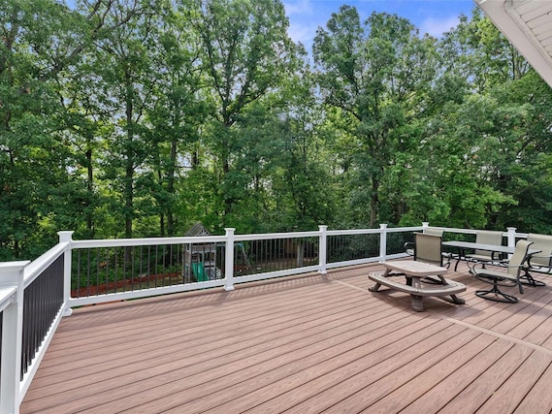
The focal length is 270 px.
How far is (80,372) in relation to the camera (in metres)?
2.19

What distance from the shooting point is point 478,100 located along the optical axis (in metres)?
9.26

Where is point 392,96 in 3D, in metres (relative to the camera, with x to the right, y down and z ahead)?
(5.25, -4.99, 12.06)

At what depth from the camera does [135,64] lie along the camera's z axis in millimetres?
10124

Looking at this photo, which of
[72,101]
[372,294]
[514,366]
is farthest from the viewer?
[72,101]

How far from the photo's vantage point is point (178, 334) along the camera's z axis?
9.46 feet

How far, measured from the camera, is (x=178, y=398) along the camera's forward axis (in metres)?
1.92

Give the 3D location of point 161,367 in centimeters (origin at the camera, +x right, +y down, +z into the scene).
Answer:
(-97, 137, 228)

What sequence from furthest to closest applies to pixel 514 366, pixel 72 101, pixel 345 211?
1. pixel 345 211
2. pixel 72 101
3. pixel 514 366

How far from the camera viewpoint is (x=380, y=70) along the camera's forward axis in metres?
11.1

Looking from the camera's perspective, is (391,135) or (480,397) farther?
(391,135)

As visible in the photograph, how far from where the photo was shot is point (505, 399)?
194 cm

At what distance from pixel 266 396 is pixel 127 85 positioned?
1146cm

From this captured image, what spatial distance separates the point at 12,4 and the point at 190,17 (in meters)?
5.83

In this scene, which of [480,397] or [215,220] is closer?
[480,397]

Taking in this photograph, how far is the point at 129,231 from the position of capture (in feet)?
35.1

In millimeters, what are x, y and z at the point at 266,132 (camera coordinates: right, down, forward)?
(-399, -3110, 11166)

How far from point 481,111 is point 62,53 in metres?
14.3

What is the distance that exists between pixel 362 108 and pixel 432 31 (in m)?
4.66

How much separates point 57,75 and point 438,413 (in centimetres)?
1315

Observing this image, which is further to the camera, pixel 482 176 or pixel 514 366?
pixel 482 176

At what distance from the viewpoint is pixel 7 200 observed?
8212mm

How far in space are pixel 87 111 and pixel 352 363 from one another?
473 inches
